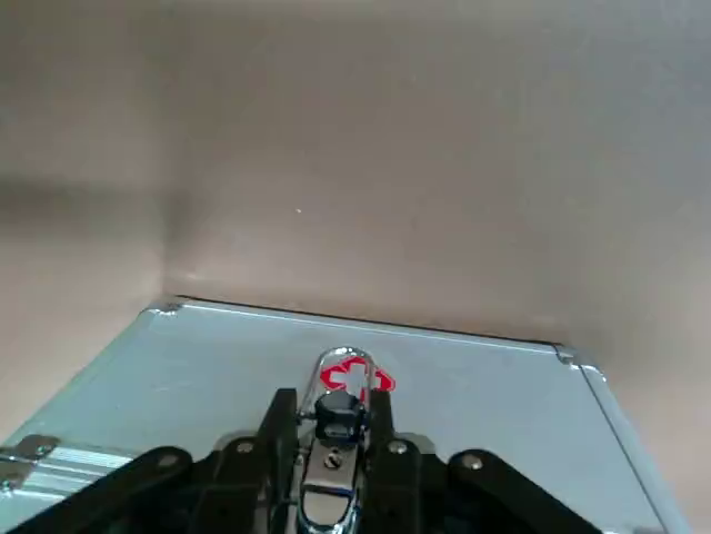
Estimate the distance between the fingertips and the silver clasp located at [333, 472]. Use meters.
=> Around 0.025 meters.
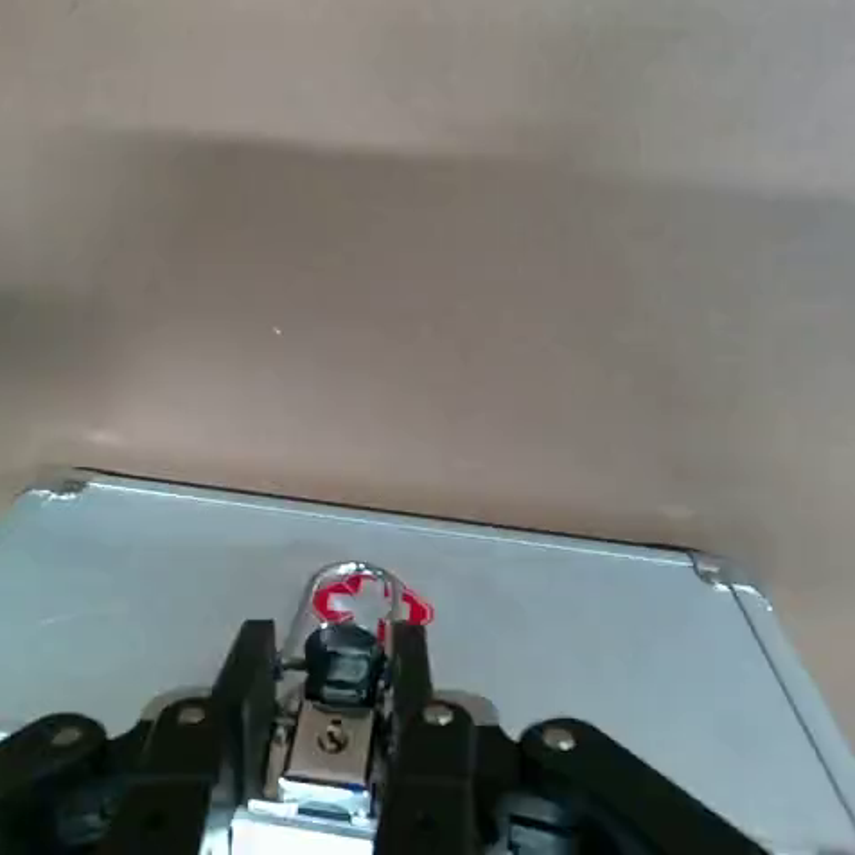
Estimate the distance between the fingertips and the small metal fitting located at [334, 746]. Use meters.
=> Around 0.023 meters.
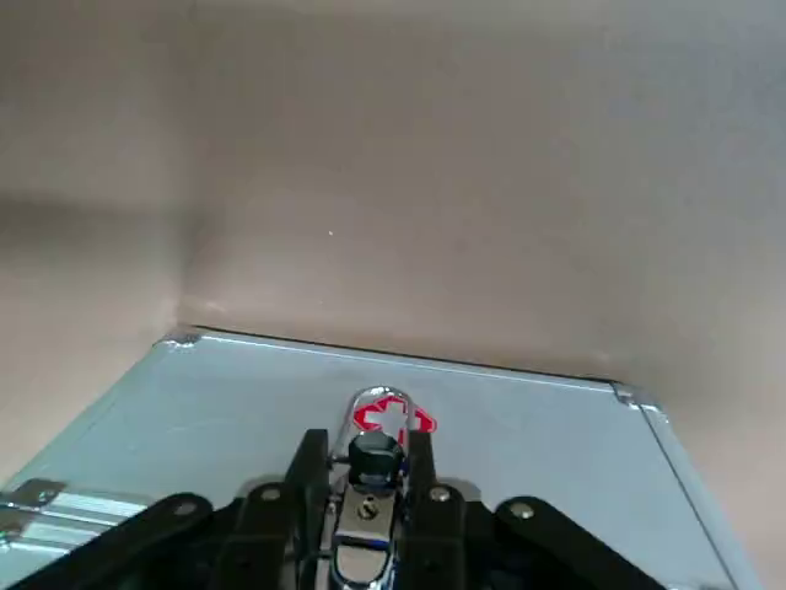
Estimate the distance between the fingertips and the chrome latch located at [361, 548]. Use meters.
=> Around 0.032 meters.
